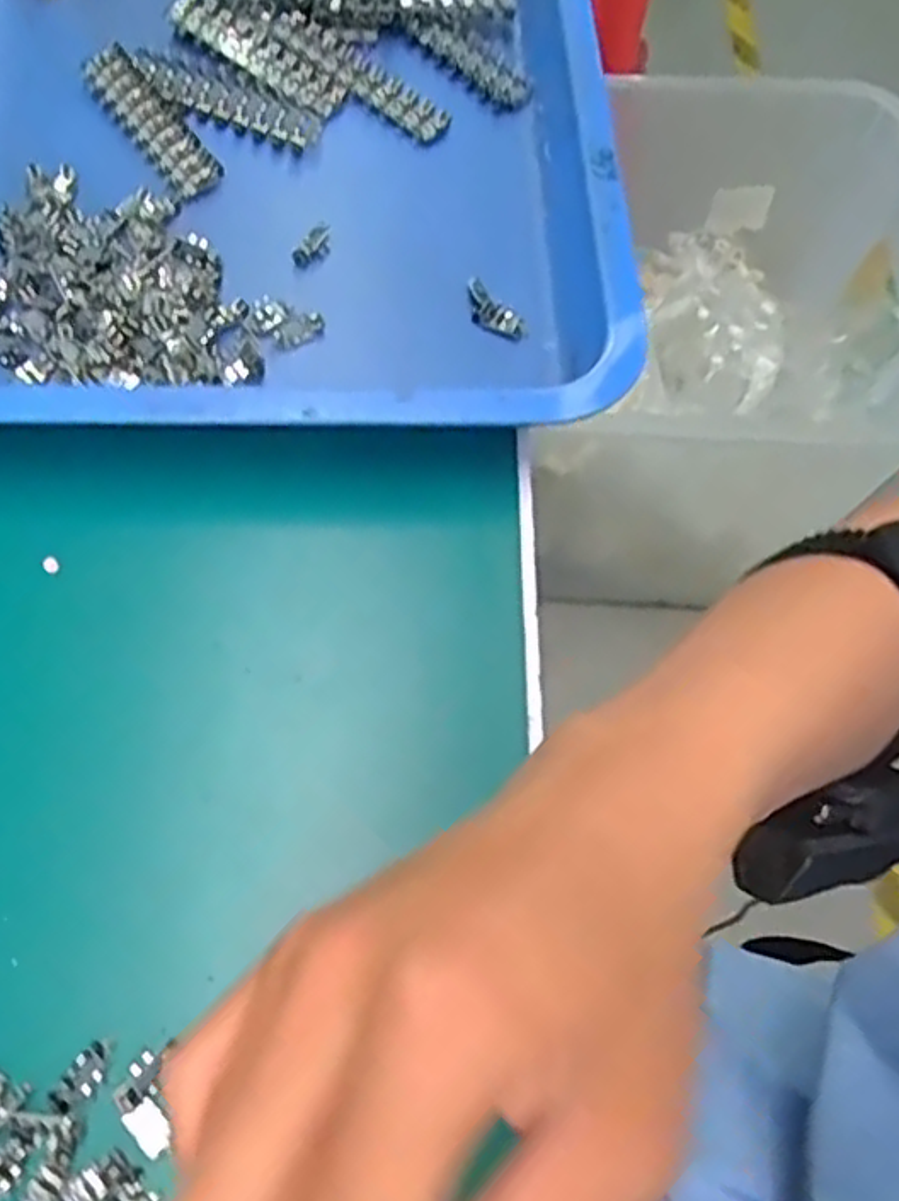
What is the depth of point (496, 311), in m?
0.436
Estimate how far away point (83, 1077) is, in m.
0.315
